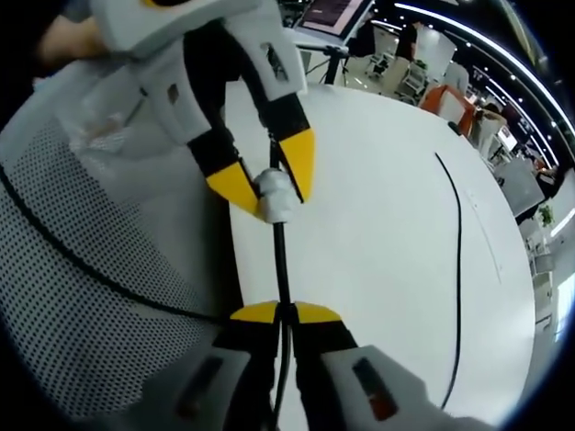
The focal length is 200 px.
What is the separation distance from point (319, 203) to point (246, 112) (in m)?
0.245

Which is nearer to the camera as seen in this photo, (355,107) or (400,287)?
(400,287)

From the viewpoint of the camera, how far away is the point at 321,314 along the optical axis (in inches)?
3.55

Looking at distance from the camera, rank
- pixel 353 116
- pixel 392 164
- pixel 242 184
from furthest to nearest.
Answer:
pixel 353 116
pixel 392 164
pixel 242 184

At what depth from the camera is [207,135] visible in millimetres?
91

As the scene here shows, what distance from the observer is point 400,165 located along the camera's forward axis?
335mm

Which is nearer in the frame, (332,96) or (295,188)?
(295,188)

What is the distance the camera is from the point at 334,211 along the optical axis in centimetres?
24.9

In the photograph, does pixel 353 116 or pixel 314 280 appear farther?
pixel 353 116

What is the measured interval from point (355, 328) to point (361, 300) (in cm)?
3.4

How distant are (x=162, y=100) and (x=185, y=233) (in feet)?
0.528

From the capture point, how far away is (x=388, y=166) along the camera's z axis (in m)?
0.324

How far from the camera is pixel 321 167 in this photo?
289 millimetres

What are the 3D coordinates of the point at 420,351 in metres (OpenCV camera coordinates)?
(0.173, 0.177, 0.160)

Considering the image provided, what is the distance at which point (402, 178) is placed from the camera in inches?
12.39

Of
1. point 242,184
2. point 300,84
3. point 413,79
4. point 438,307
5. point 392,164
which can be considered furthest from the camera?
point 413,79

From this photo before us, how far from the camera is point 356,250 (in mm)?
225

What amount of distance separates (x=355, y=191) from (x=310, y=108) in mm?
240

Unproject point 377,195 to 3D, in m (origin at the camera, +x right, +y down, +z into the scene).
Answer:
(0.141, -0.032, 0.278)

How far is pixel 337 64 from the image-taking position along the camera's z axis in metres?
0.521

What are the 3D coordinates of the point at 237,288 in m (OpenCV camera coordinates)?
(-0.054, 0.078, 0.195)

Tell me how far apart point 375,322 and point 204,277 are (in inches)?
7.72

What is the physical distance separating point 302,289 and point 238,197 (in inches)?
5.00
